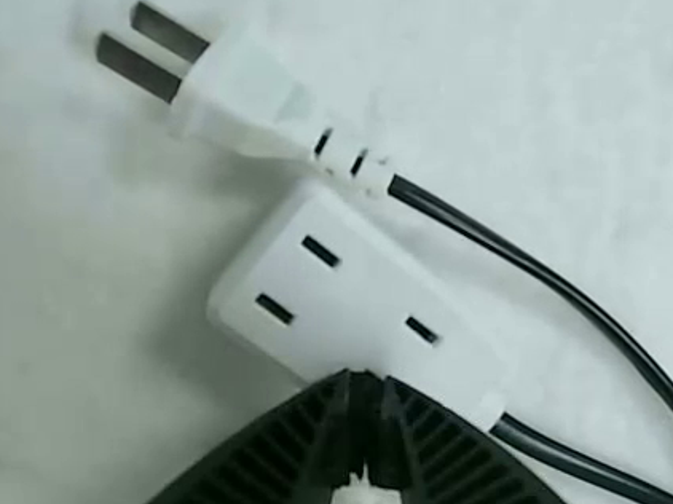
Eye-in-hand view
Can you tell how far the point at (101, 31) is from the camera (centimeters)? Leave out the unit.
14.0

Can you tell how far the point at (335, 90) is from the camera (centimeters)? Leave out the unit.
14.8

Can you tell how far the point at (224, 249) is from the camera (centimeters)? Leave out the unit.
14.4

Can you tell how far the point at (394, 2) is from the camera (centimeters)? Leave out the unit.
15.0

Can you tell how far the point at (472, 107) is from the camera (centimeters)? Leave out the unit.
15.3

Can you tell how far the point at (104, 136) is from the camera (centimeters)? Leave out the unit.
13.9

